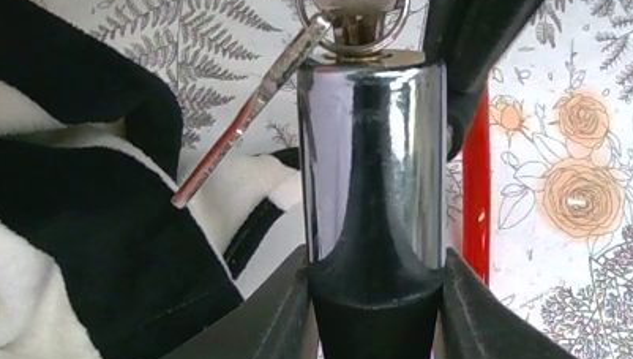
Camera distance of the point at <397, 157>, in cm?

roughly 10.4 cm

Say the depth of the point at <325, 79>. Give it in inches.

roughly 4.0 in

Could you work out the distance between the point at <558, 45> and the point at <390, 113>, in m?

roughly 0.276 m

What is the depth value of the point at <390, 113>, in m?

roughly 0.102 m

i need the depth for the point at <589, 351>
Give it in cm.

roughly 30.3 cm

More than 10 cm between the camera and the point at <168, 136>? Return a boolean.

true

